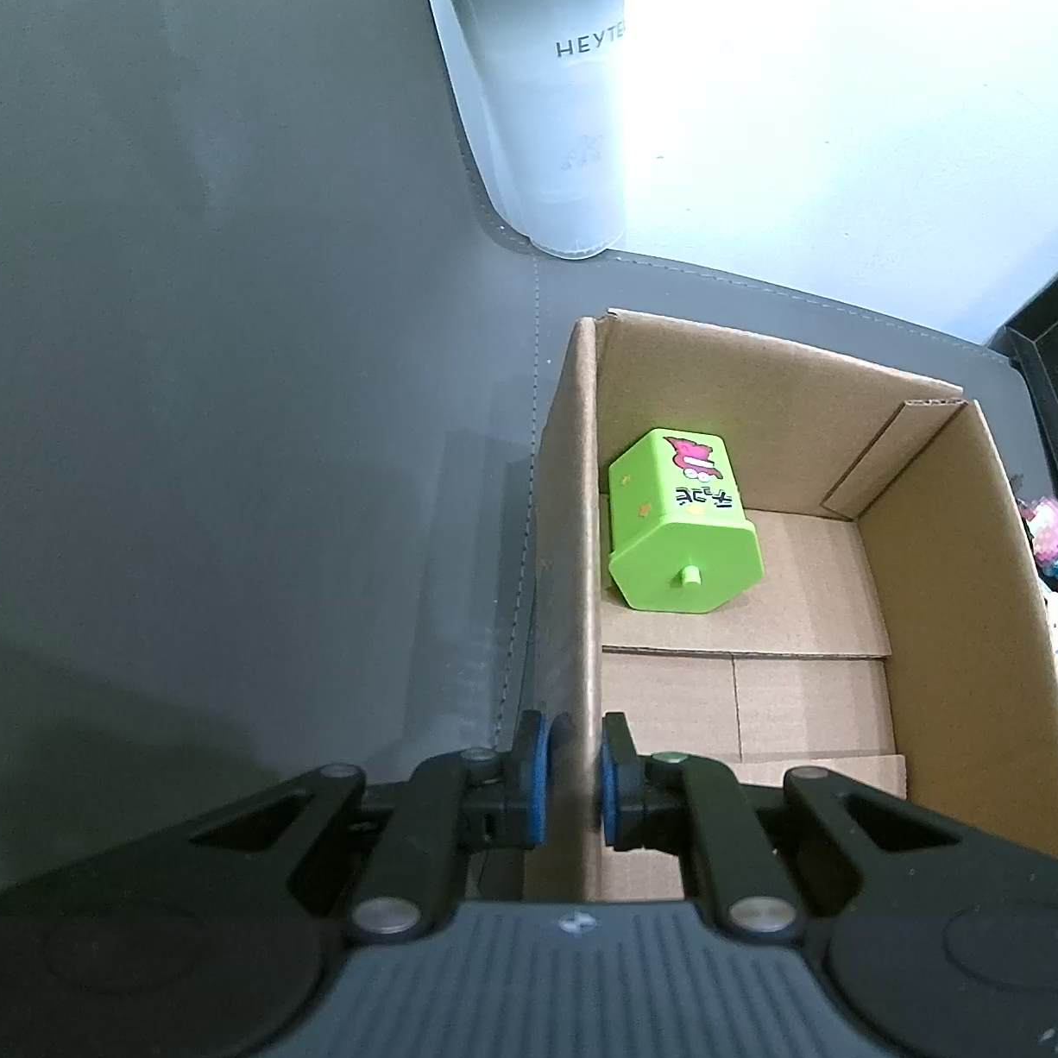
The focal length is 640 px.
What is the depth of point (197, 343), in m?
0.104
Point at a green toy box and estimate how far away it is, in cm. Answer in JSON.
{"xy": [682, 525], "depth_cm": 19.8}
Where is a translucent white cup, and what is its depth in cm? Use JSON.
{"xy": [556, 137], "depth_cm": 24.0}
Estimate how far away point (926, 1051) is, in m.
0.038
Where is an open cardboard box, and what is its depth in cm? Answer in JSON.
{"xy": [969, 586], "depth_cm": 20.8}
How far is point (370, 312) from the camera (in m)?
0.179
